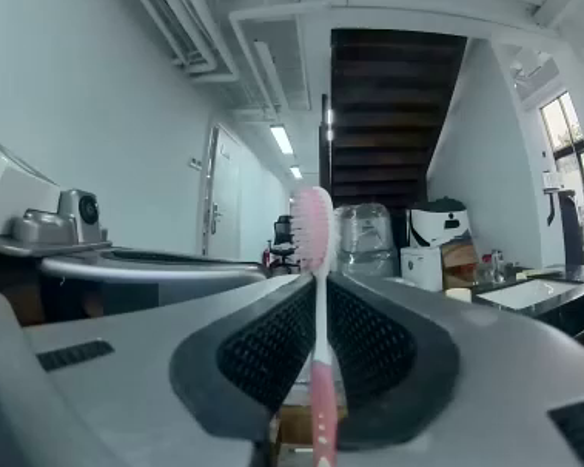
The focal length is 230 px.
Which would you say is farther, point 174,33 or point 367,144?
point 367,144

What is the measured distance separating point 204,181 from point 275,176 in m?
2.577

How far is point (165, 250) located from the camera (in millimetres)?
1945

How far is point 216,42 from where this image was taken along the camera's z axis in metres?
1.399

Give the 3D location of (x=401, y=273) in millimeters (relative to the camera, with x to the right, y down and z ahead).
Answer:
(977, 401, 2036)

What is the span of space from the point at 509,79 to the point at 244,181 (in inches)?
136.99

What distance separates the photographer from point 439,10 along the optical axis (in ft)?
3.138

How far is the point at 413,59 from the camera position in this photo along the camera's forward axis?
160.7 centimetres

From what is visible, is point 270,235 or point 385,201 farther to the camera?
point 270,235

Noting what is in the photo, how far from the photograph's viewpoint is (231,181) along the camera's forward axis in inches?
119.93

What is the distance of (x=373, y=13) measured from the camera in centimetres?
110.7

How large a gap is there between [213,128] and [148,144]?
102.6 cm

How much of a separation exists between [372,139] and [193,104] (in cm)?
201.7

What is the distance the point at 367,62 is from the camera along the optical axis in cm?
169.3

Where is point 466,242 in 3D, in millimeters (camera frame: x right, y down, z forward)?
(1430, 154, 1672)

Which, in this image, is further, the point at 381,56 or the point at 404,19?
the point at 381,56

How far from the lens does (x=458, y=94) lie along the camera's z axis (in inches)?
69.06

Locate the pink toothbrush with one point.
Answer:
[321,370]
